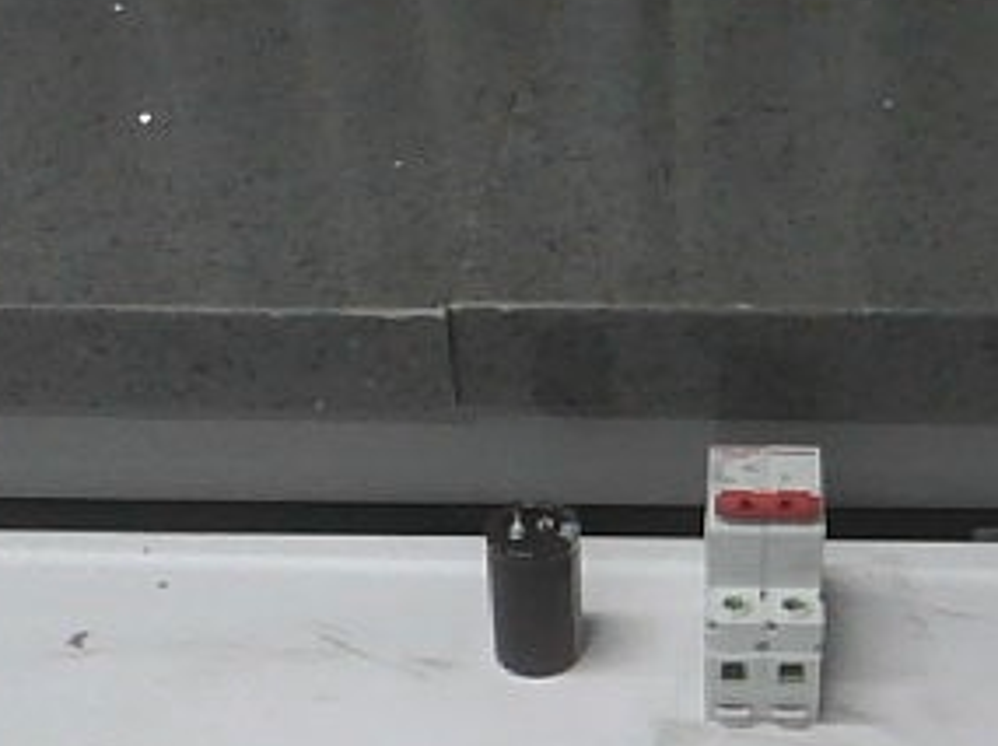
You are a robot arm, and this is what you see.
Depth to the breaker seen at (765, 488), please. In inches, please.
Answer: 20.1 in
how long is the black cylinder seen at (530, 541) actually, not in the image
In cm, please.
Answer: 5.5 cm
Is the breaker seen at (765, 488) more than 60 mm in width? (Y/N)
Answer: N
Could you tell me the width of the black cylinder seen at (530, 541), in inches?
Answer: 1.1 in
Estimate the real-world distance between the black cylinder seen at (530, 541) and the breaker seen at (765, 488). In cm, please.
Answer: 7.4 cm
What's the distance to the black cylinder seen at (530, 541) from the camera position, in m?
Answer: 0.528 m
